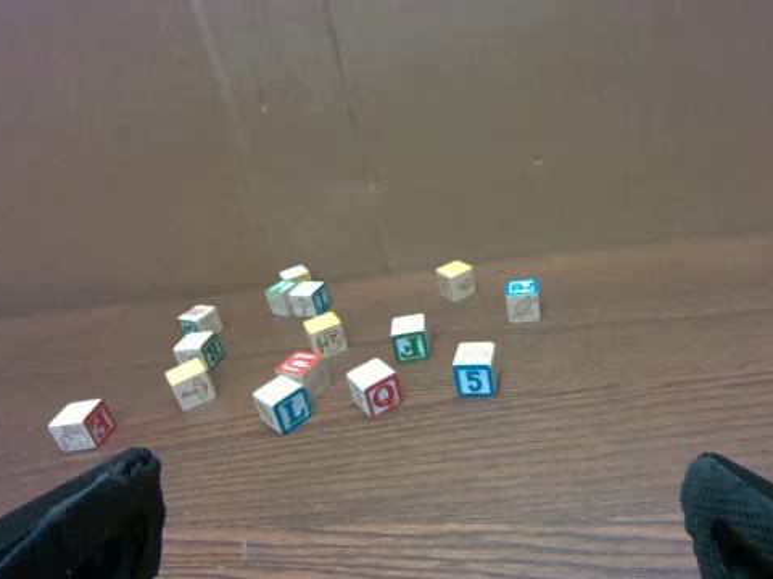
1. Is the strip of image to the left of the acorn-marked cube at 82,425 wider than the strip to its right?
no
2. If someone crossed the acorn-marked cube at 82,425 over to the gripper's opposite side, would it move left or right as seen by the camera?
right
3. If you push the yellow-faced cube at 322,327 sideways from its left side, as seen from the camera, does it move toward the gripper or away from the gripper?
toward the gripper
4. If the yellow-faced cube at 322,327 and the blue-marked cube at 477,370 traded places in a tray, with the yellow-faced cube at 322,327 moving to where the blue-marked cube at 477,370 is, which way in the image would the yellow-faced cube at 322,327 move, right or left?
right
